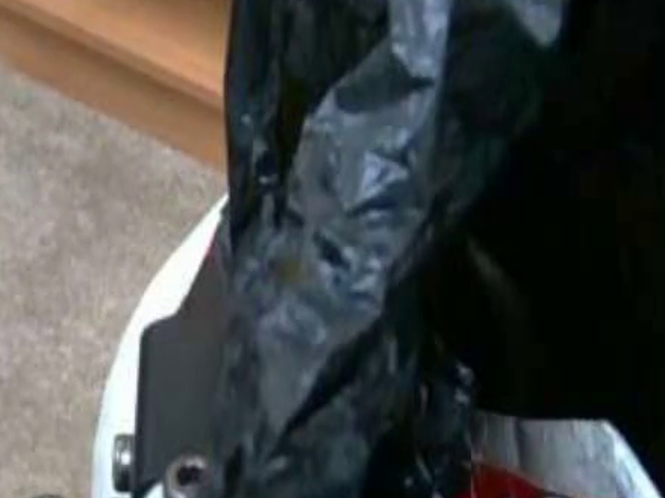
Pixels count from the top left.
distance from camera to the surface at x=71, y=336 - 53.8 centimeters
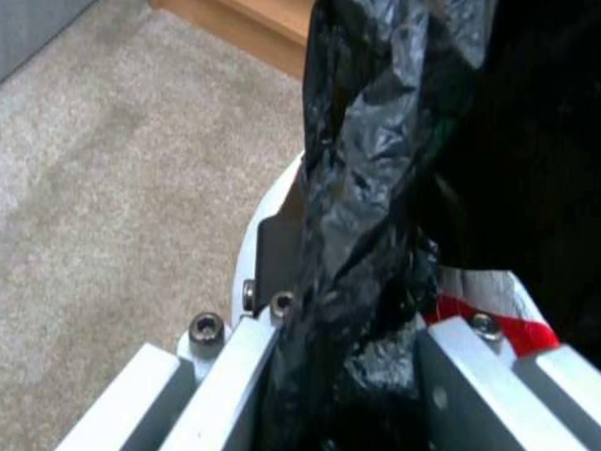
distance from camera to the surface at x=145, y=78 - 58.7 centimeters
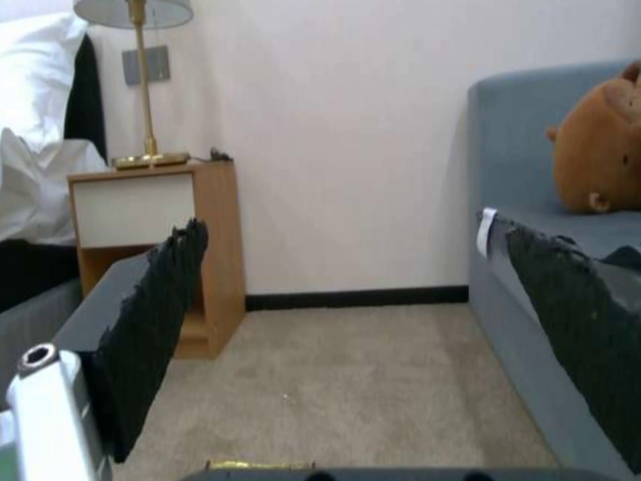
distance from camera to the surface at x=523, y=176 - 105.2 centimeters
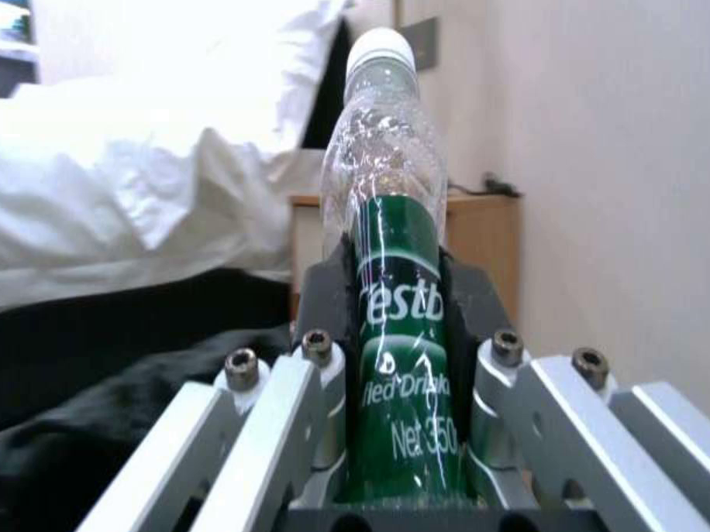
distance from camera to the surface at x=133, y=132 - 60.4 centimeters
